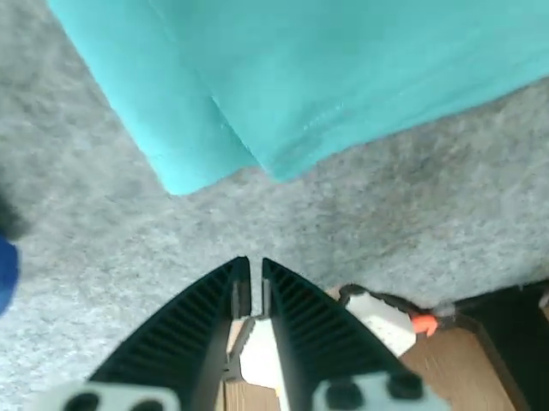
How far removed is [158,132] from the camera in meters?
0.120

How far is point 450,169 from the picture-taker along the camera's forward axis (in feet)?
0.514

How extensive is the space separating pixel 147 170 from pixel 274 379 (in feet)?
0.571

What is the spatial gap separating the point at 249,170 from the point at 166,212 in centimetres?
3.6

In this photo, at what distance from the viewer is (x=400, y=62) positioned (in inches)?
4.62

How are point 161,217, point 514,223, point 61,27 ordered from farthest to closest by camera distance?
point 514,223 → point 161,217 → point 61,27

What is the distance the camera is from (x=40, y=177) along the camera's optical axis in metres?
0.130

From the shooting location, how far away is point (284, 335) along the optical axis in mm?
99

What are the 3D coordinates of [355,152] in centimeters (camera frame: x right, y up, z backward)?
(3.0, 2.0, -14.3)

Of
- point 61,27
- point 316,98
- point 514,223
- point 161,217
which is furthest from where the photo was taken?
point 514,223

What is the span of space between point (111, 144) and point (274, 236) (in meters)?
0.076

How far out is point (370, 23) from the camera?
0.357ft

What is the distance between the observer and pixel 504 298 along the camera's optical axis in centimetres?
23.8

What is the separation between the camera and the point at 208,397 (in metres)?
0.091

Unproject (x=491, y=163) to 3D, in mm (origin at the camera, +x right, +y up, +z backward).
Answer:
(89, 17, -158)

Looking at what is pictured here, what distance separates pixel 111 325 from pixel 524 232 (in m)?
0.218

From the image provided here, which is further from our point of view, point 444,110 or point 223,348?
point 444,110

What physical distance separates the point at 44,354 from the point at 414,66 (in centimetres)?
23.2

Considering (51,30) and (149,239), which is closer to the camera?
(51,30)

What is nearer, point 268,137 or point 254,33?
point 254,33

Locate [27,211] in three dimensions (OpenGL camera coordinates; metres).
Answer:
(-0.088, -0.001, -0.140)

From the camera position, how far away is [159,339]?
0.303 ft

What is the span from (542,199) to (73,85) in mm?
196
